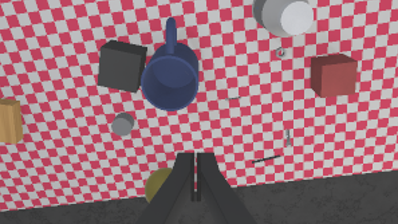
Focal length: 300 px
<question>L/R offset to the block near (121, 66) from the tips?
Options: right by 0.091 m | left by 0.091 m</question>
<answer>left by 0.091 m</answer>
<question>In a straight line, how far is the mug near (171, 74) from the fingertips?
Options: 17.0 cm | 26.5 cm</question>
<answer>26.5 cm</answer>
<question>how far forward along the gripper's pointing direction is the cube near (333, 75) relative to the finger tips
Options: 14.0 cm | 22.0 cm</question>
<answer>22.0 cm</answer>
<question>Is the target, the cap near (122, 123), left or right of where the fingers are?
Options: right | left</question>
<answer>left</answer>
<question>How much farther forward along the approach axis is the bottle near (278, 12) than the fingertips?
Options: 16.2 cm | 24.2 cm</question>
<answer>16.2 cm</answer>
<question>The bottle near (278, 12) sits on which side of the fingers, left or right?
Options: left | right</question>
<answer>right</answer>
